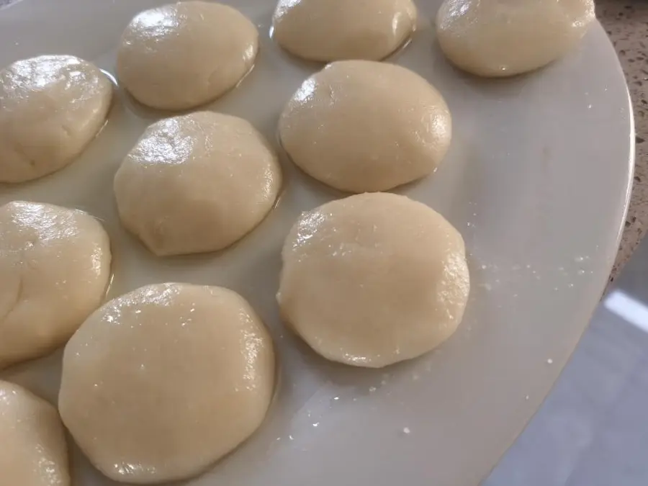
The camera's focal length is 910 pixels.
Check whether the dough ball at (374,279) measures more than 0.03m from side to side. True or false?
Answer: True
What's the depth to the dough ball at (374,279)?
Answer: Roughly 29.0cm from the viewpoint.
